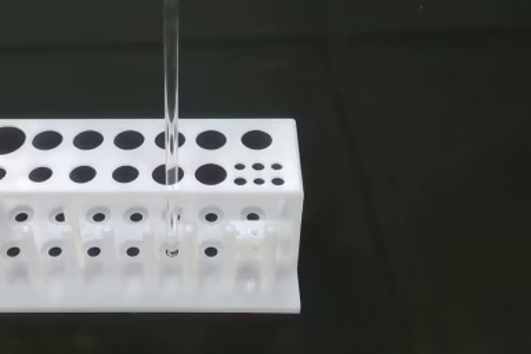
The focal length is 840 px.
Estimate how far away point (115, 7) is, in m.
0.859
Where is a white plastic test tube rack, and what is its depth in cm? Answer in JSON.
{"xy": [62, 199], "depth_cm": 55.4}
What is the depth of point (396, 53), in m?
0.798
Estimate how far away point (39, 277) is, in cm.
58.5
